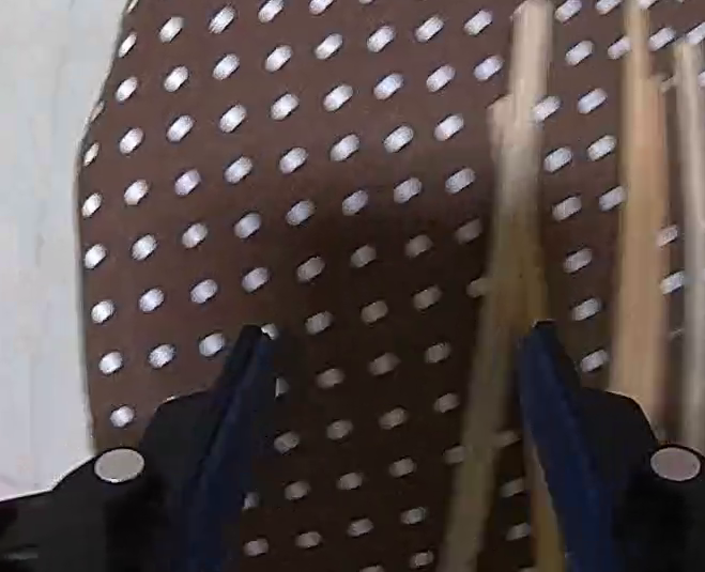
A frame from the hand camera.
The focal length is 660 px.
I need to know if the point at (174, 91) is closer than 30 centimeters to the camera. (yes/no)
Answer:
yes
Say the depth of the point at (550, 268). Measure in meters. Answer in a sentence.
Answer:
Along the camera's viewing axis, the point at (550, 268) is 0.130 meters out.
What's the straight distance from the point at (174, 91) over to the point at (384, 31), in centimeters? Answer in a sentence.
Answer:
The vector from the point at (174, 91) to the point at (384, 31) has a length of 4.5 centimeters.
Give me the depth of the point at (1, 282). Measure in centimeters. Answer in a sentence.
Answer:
The distance between the lens and the point at (1, 282) is 79.3 centimeters.
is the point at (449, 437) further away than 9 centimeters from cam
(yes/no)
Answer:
yes
